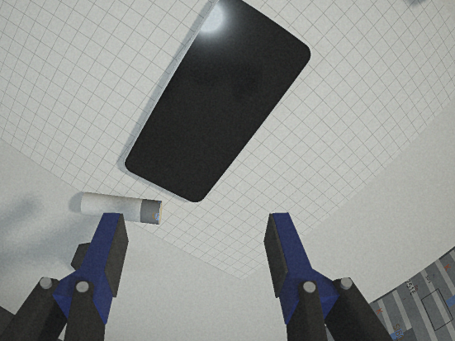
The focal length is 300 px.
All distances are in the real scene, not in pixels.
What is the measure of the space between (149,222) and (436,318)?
501 millimetres

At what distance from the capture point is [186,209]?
0.27 m

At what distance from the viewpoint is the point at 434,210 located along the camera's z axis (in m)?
0.29

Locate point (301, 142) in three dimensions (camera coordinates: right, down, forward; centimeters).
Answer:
(5.9, -2.2, 23.4)

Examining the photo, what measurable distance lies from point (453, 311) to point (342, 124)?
0.43 m

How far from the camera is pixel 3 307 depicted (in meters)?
0.39

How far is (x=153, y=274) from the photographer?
1.048ft

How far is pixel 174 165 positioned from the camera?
0.23 m

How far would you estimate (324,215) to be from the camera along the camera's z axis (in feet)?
0.92

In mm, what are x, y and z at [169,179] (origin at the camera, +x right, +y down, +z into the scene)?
(-47, 7, 237)

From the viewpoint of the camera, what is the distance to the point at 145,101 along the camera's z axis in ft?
0.68

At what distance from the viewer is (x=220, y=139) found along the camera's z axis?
0.22 meters

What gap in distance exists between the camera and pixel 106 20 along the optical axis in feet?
0.57

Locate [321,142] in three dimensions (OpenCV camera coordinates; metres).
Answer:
(0.077, -0.022, 0.235)

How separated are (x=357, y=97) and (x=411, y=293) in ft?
1.46

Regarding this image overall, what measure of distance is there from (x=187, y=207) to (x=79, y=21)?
177 millimetres
